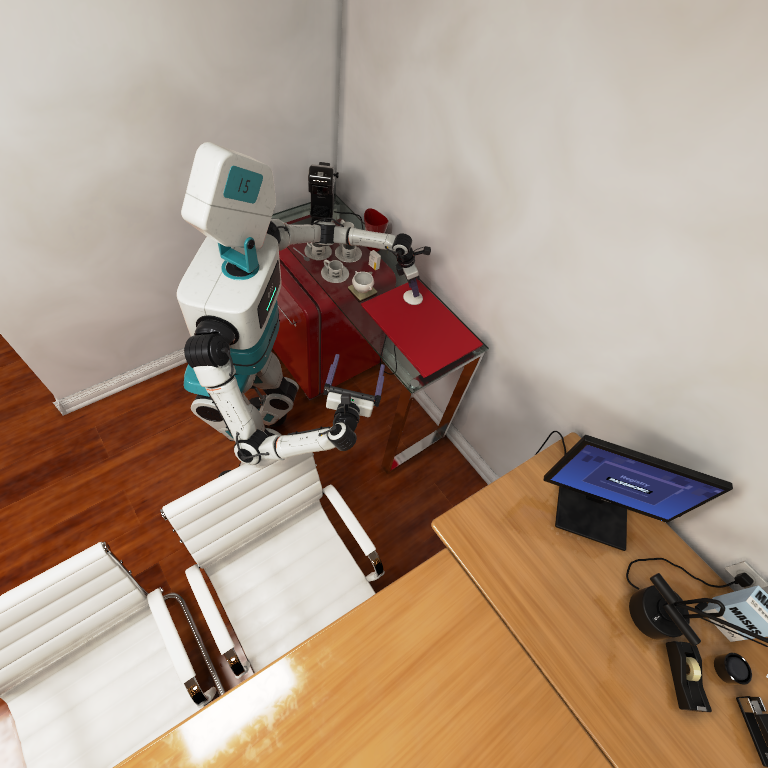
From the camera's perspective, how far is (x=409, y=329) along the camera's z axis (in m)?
1.884

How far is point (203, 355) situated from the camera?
46.97 inches

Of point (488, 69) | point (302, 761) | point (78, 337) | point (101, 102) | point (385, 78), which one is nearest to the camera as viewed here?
point (302, 761)

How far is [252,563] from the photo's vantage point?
65.58 inches

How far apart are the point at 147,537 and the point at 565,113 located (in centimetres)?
222.8

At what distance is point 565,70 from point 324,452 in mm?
1832

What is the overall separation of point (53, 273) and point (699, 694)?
99.89 inches

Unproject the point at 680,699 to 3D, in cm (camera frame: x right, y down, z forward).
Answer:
(79.8, 84.9, 126.6)

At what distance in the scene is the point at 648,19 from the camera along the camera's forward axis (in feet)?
3.303

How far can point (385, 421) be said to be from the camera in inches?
100.24

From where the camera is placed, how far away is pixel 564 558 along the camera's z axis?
1461 millimetres

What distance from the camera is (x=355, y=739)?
45.36 inches

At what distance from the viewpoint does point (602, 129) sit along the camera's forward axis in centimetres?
118.6

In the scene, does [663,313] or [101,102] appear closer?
[663,313]

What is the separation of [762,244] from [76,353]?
251.1 cm

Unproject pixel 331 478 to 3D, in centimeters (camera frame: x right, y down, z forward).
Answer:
(-26.0, 46.8, 233.0)

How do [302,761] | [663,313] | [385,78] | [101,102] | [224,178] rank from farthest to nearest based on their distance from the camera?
[385,78] → [101,102] → [663,313] → [302,761] → [224,178]

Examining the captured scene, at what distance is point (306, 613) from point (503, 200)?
152.6 cm

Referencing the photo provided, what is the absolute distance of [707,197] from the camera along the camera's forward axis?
1065mm

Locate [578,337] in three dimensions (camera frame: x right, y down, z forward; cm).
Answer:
(63.7, -15.2, 154.2)

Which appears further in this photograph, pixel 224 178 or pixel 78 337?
pixel 78 337

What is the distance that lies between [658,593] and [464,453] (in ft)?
3.937

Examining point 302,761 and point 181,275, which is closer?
point 302,761
